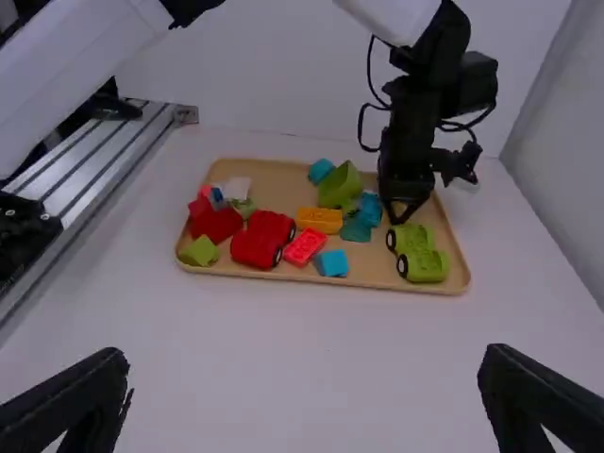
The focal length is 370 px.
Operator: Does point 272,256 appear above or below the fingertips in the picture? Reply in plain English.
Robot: Point 272,256 appears above the fingertips in the picture.
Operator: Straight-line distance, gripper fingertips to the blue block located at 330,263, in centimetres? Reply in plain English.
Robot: Measured from the fingertips, the blue block located at 330,263 is 35.8 cm away.
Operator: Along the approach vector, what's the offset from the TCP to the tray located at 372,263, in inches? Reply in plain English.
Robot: The tray located at 372,263 lies ahead of the gripper tips, along the gripper axis, by 13.7 in.
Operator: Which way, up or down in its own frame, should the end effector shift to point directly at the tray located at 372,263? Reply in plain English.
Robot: For pointing at the tray located at 372,263, the required vertical shift in the gripper's frame is down.
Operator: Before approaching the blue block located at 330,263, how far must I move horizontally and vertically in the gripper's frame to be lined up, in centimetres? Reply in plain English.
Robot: The sideways and vertical offset from the gripper's axis to the blue block located at 330,263 is 3.1 cm to the right and 16.0 cm down.
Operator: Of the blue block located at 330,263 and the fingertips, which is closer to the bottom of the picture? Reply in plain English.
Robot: The fingertips are nearer the bottom of the picture than the blue block located at 330,263.
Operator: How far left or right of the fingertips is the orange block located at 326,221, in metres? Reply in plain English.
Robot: The side offset from the fingertips to the orange block located at 326,221 works out to 0.029 m to the right.
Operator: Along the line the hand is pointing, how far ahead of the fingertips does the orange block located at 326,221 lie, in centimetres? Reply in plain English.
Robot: Looking down the gripper's axis, the fingertips are behind the orange block located at 326,221 by 39.4 cm.
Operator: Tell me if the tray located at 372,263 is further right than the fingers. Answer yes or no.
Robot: yes
